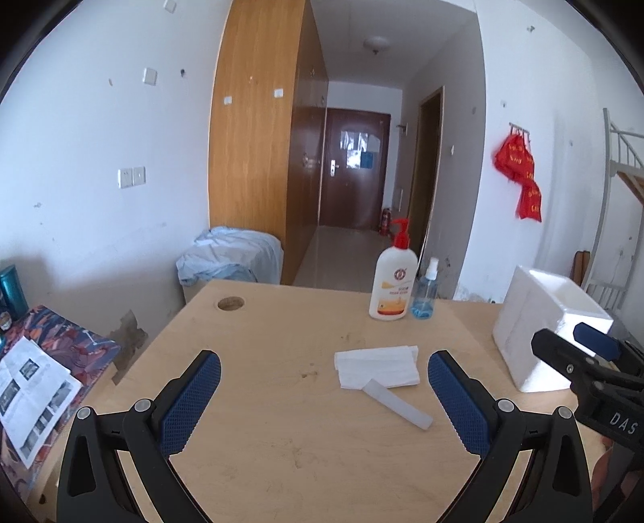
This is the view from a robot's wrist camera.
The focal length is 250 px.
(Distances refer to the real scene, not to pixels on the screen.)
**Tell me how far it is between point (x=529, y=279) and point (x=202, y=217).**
Around 174.9 centimetres.

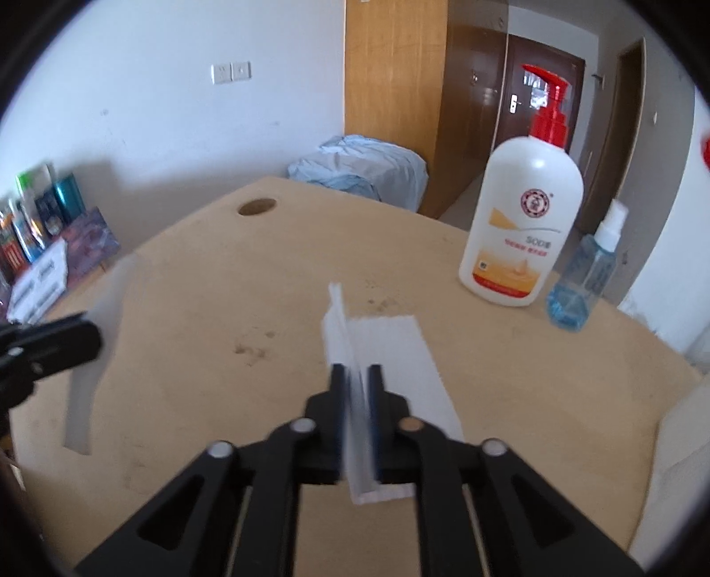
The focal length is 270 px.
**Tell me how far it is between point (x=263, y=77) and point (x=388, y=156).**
Around 72.0 centimetres.

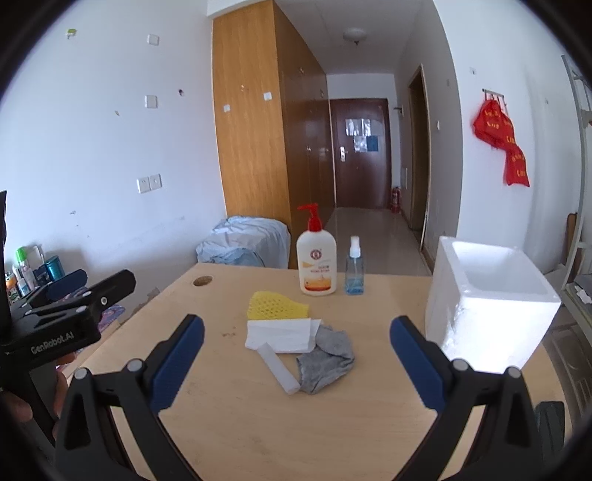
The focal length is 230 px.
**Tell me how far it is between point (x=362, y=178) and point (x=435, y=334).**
Around 384.5 centimetres.

